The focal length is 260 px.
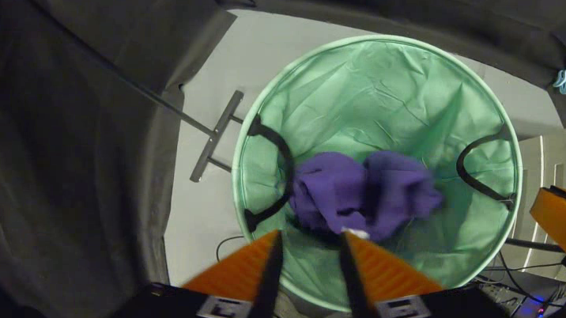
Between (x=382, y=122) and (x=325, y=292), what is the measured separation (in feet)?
1.580

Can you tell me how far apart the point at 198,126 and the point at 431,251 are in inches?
25.24

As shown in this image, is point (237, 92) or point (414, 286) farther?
point (237, 92)

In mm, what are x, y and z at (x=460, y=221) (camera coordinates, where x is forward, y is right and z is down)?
(326, 280, 127)

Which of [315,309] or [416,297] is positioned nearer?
[416,297]

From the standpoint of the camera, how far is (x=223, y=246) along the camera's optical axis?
30.26 inches

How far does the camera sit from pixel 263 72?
821mm

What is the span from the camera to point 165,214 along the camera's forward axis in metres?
0.793

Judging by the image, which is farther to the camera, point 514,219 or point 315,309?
point 315,309

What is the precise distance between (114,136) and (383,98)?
2.452 ft

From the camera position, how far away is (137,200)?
2.456 ft

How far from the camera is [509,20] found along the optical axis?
0.423 meters

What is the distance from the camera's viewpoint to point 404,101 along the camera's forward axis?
0.474m

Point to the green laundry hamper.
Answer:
[379, 78]

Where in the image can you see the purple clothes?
[363, 193]

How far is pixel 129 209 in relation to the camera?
710mm

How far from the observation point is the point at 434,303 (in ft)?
0.218

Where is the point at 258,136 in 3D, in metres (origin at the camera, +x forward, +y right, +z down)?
(0.299, -0.030, -0.030)

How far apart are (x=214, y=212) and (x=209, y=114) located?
369 millimetres
